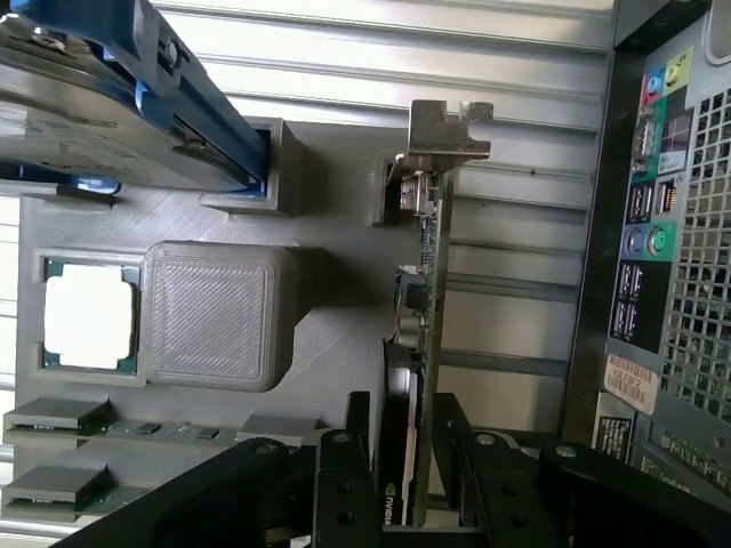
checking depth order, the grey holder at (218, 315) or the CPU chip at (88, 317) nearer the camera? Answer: grey holder
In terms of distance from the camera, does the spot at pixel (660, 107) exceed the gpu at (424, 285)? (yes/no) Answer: Yes.
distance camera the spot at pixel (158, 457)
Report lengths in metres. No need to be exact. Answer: 0.23
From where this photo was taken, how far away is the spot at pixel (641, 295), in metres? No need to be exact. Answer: 0.19
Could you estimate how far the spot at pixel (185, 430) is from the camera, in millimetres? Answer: 219
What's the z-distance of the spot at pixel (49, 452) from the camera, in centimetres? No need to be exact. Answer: 23
